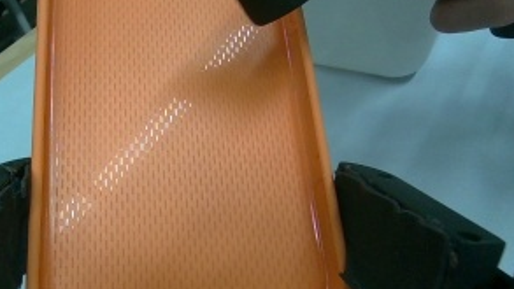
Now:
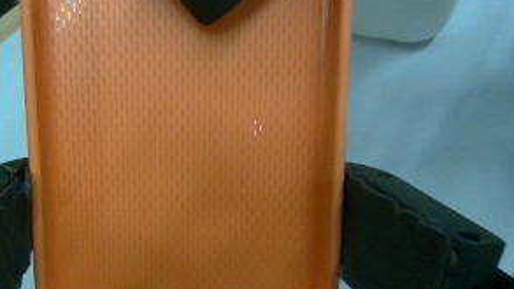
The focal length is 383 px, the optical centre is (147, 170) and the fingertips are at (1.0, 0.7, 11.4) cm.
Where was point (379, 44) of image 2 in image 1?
[363, 78]
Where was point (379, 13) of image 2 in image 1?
[362, 50]
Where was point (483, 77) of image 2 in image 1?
[460, 111]
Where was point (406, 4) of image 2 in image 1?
[386, 43]
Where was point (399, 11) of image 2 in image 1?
[380, 49]
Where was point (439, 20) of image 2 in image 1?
[417, 58]
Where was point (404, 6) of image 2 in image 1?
[384, 45]
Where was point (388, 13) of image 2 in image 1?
[370, 50]
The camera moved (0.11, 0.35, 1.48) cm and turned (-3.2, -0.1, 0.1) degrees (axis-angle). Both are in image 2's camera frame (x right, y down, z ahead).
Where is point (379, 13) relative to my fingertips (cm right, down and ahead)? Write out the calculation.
In image 1: (362, 50)
Lens distortion: small, but the point shifts too little to triangulate reliably
Depth ≈ 24.5 cm
Right of the camera ≈ 15.1 cm
Down from the camera ≈ -10.2 cm
Offset = (right, down, depth) - fingertips = (15.1, -10.2, 24.5) - (1.0, 0.7, 11.4) = (14.1, -10.9, 13.1) cm
Would closing now pinch that exact spot? no
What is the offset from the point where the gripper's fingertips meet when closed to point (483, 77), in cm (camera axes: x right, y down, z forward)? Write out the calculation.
In image 1: (460, 111)
Lens distortion: small
With the camera's turn undone = (460, 111) rotated by (3.2, 0.1, -0.1) degrees = (464, 88)
Disparity in x = 464 - 483 = -19 px
Pixels from centre = 464 - 147 = 317 px
Depth = (focal length × move right - pixels from centre × move ahead) / disparity = (383 × 0.11 - 317 × 1.48) / (-19) = (42.13 - 469.16) / (-19) = -427.03 / (-19) = 22.5 cm
Right of the camera ≈ 20.0 cm
Down from the camera ≈ -5.5 cm
Offset = (right, down, depth) - fingertips = (20.0, -5.5, 22.5) - (1.0, 0.7, 11.4) = (19.0, -6.2, 11.1) cm
Would closing now pinch that exact spot? no
